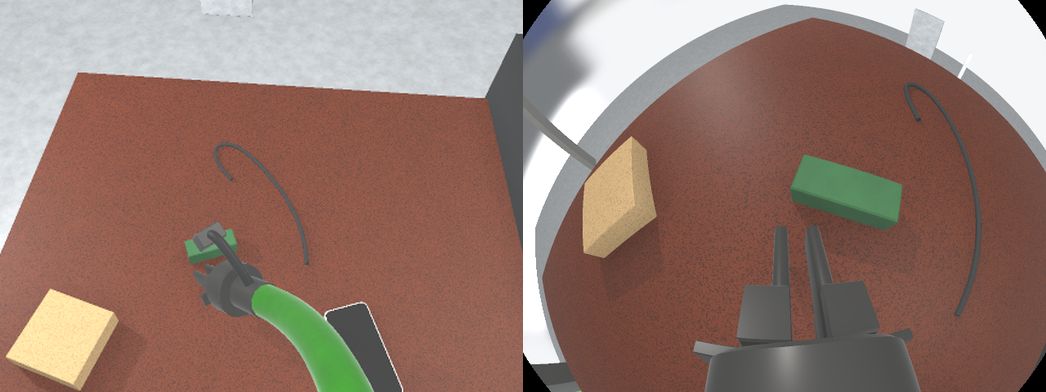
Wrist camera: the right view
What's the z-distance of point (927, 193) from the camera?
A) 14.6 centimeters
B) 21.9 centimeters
A
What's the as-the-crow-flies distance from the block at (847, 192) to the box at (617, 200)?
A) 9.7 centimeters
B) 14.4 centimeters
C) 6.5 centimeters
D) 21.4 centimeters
D
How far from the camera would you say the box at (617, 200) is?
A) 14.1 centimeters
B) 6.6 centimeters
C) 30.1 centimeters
A
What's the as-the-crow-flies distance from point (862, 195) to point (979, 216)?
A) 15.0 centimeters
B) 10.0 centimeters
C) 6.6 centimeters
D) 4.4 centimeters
A
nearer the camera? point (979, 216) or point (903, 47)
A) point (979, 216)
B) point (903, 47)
A
